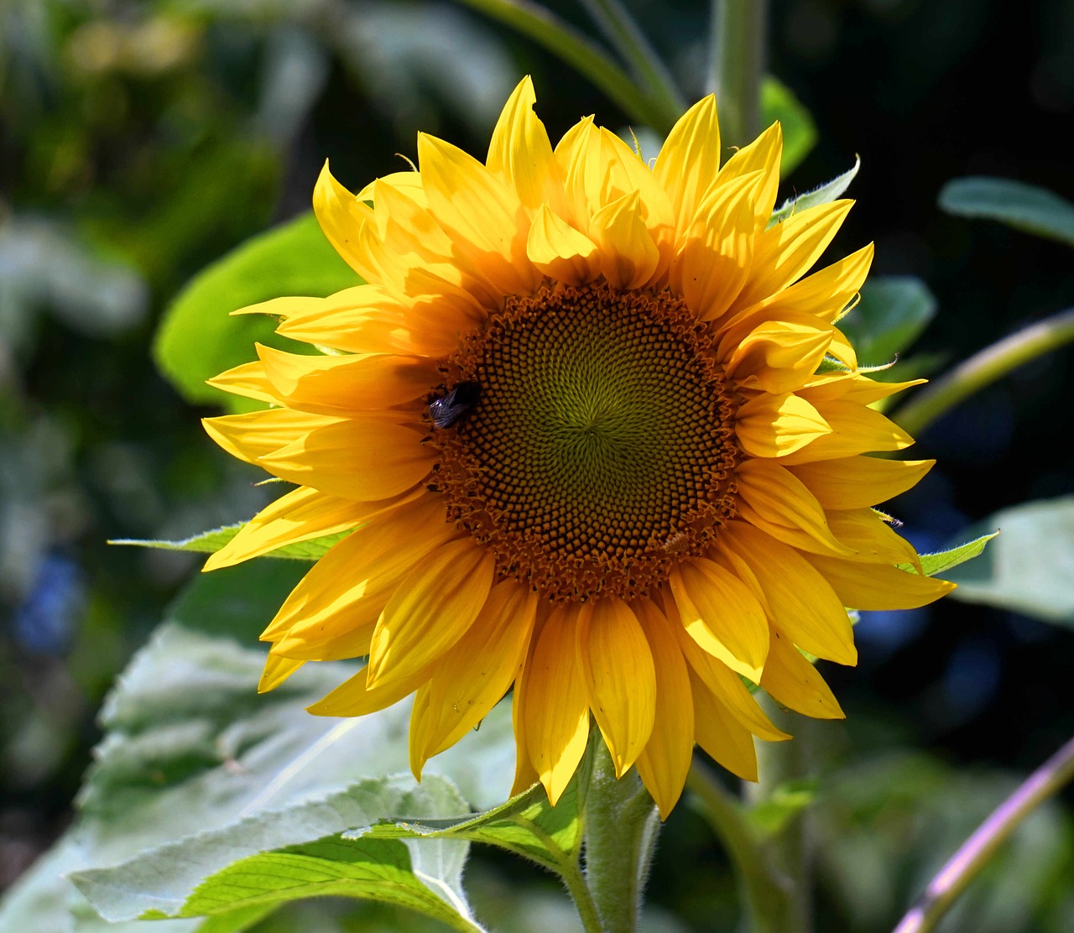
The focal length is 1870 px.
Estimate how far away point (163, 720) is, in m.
0.56
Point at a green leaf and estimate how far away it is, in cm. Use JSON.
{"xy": [296, 859], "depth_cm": 41.0}
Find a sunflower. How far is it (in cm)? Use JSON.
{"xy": [576, 449], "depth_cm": 46.9}
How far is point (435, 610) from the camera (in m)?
0.44
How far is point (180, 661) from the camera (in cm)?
56.6
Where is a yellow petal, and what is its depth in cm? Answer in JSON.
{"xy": [668, 713], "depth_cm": 42.6}
